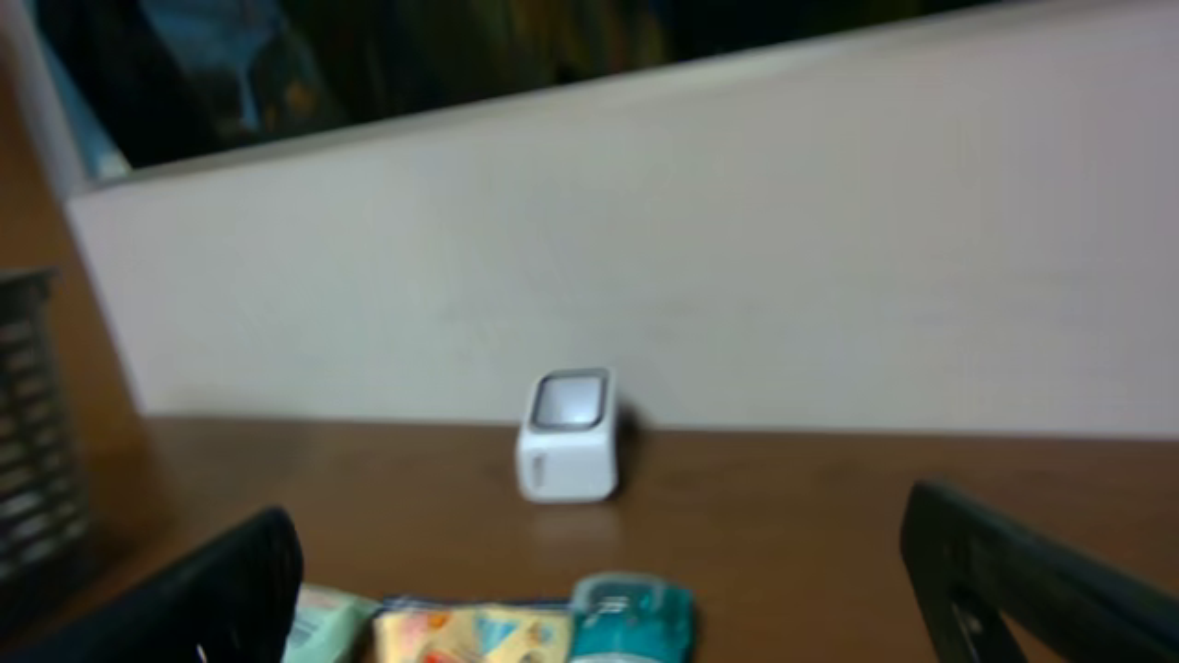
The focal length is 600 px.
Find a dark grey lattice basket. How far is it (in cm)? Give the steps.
Position in the image: (43, 496)
Edges: (44, 271), (44, 608)
Size in pixels = 608 - 271 = 337 px
Real size ≈ 28.4 cm
Depth = focal length × real size / size in pixels = 600 × 28.4 / 337 = 50.6 cm
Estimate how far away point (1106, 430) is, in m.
0.52
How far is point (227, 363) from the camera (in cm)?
87.4
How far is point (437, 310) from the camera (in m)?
0.71
